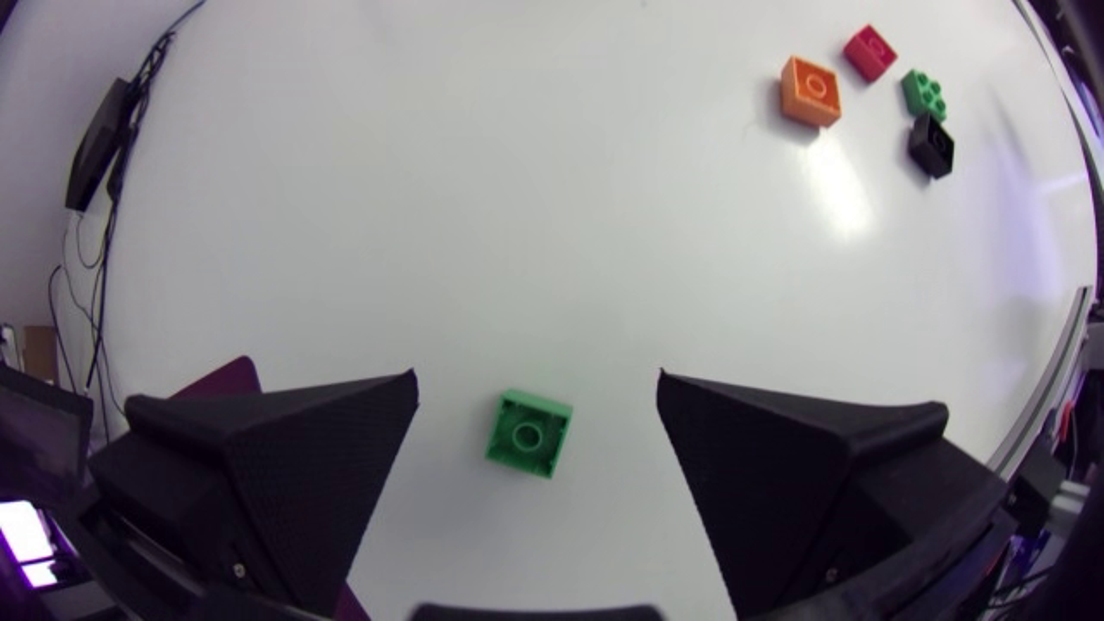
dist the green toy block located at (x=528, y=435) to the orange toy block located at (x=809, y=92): 23.5 centimeters
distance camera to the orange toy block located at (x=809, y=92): 15.7 centimeters
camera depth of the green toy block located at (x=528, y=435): 17.5 centimeters
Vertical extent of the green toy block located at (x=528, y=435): 2.2 centimeters
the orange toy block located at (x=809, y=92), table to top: 2.3 centimeters
